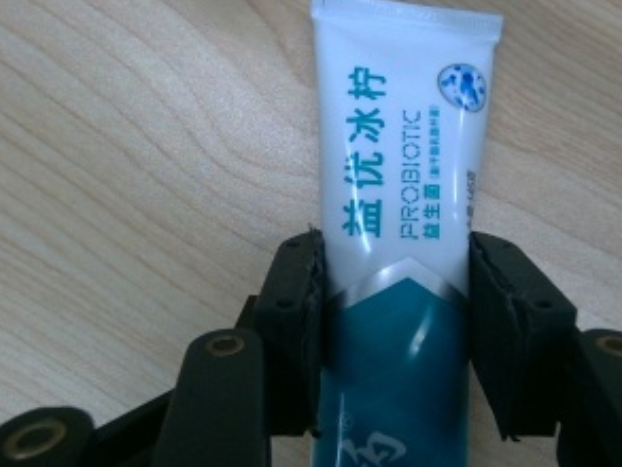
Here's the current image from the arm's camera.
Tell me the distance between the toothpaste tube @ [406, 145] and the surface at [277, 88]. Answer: 4.7 centimetres
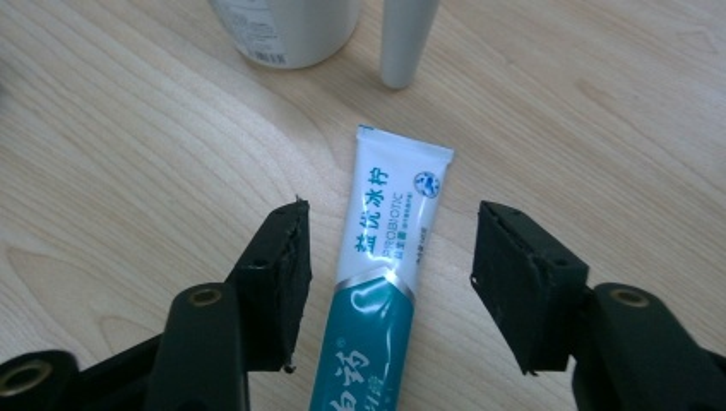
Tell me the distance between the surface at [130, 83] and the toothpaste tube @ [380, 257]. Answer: 15.8 centimetres
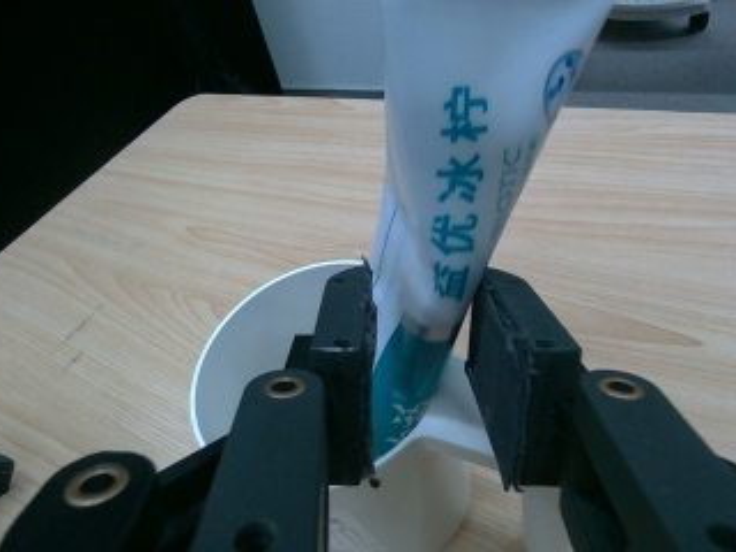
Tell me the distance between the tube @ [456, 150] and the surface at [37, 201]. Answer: 153.0 centimetres
